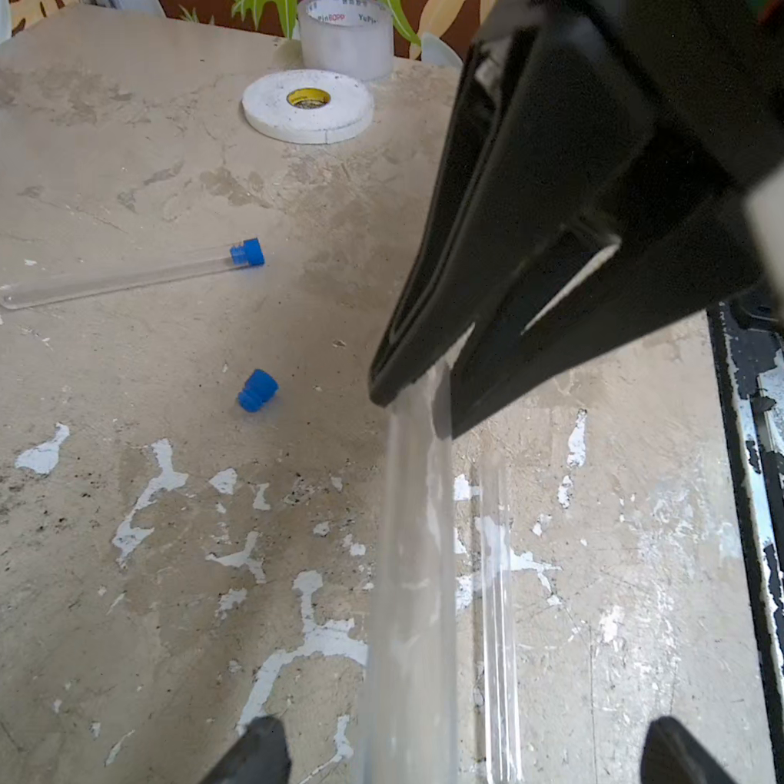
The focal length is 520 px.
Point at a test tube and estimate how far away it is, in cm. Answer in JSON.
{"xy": [51, 290], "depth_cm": 34.2}
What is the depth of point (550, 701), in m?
0.230
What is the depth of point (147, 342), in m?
0.323
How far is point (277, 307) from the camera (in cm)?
35.0
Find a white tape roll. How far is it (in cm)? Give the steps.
Pixel: (302, 107)
Endpoints: (243, 106), (373, 106)
Apparent size = 373 − 243 = 130 px
True size ≈ 11.8 cm
Depth = focal length × true size ÷ apparent size = 520 × 11.8 ÷ 130 = 47.2 cm
